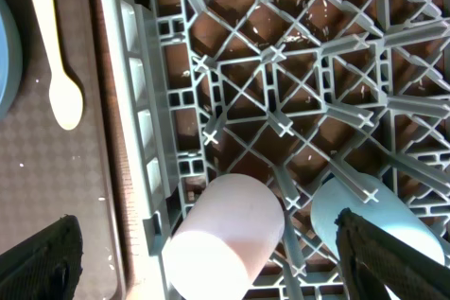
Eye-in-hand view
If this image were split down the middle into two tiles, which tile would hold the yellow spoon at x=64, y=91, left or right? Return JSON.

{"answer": "left"}

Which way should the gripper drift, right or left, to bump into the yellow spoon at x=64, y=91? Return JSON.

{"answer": "left"}

